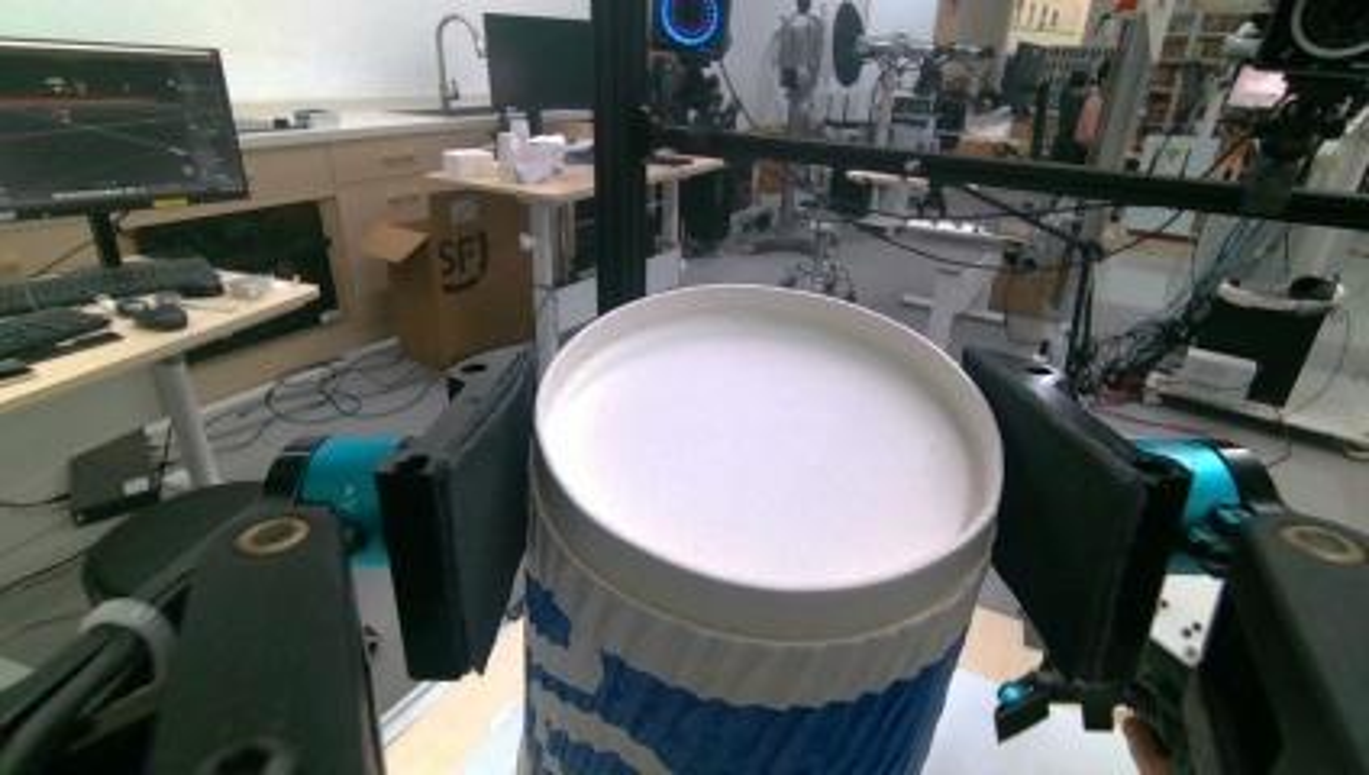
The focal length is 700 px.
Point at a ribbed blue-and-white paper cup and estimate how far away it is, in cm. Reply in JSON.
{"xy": [766, 460], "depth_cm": 8.8}
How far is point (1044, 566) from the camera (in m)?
0.084
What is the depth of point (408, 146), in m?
2.784
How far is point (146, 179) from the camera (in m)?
1.486
